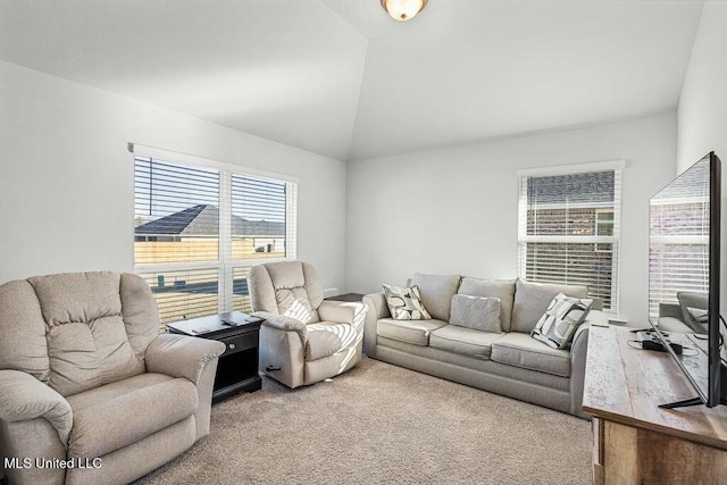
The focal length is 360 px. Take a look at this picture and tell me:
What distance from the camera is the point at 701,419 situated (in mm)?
1136

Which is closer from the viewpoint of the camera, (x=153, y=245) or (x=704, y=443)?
(x=704, y=443)

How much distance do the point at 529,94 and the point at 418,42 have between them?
1.16 m

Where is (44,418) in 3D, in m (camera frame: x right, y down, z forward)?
(-1.42, 0.79, 1.61)

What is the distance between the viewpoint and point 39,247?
8.16 ft

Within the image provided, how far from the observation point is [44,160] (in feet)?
8.23

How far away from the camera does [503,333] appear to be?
344 centimetres

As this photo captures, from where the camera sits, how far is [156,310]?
259 centimetres

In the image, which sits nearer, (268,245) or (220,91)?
(220,91)

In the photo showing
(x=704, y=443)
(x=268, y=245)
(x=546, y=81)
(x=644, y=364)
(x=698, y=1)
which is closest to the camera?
(x=704, y=443)

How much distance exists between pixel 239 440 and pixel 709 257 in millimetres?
2561

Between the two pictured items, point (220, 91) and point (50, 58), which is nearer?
point (50, 58)

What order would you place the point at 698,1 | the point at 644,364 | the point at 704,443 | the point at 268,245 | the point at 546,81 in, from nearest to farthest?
1. the point at 704,443
2. the point at 644,364
3. the point at 698,1
4. the point at 546,81
5. the point at 268,245

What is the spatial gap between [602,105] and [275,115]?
3.14 metres

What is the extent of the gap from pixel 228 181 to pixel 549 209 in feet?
11.2

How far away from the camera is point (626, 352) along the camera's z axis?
73.0 inches

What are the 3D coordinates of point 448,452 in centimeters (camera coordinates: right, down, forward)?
(52, 130, 222)

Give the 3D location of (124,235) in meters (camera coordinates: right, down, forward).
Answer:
(-1.97, -0.06, 2.96)

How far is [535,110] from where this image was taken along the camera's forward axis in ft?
11.5

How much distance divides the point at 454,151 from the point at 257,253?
2659 mm

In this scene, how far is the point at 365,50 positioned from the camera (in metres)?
3.41

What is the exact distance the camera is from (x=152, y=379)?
2.19 metres

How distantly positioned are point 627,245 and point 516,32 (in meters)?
2.18
